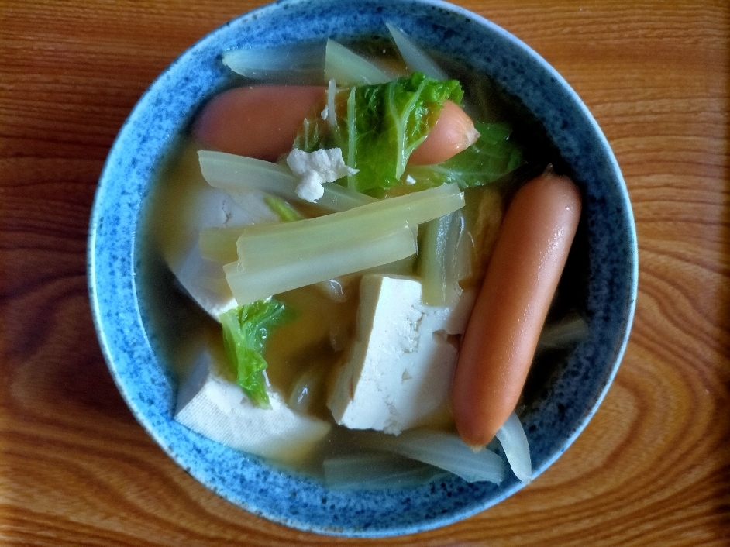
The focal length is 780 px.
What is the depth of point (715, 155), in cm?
20.4
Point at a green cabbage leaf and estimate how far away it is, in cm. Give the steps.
Pixel: (379, 126)
Edges: (306, 151), (459, 86)
Size in the image = sqrt((459 - 306)^2 + (151 - 86)^2) = 166 px
Actual size: about 4.0 cm
Distance = focal length * actual size / size in the image = 780 * 4.0 / 166 = 18.8 cm
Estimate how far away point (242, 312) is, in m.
0.19
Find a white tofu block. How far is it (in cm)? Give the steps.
Pixel: (397, 357)
Edges: (371, 428), (419, 283)
Size in the image = sqrt((419 - 371)^2 + (428 - 283)^2) = 153 px
Actual size: about 3.8 cm
Distance = focal length * actual size / size in the image = 780 * 3.8 / 153 = 19.4 cm
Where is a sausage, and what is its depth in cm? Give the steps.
Pixel: (286, 113)
Edges: (197, 118), (476, 134)
Size in the image = sqrt((476 - 197)^2 + (134 - 118)^2) = 279 px
Actual size: about 6.8 cm
Distance = focal length * actual size / size in the image = 780 * 6.8 / 279 = 19.0 cm
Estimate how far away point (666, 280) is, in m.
0.20
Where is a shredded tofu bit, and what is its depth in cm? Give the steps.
Pixel: (317, 170)
Edges: (297, 176), (344, 161)
Size in the image = sqrt((344 - 297)^2 + (176 - 161)^2) = 49 px
Actual size: about 1.2 cm
Distance = focal length * actual size / size in the image = 780 * 1.2 / 49 = 19.1 cm
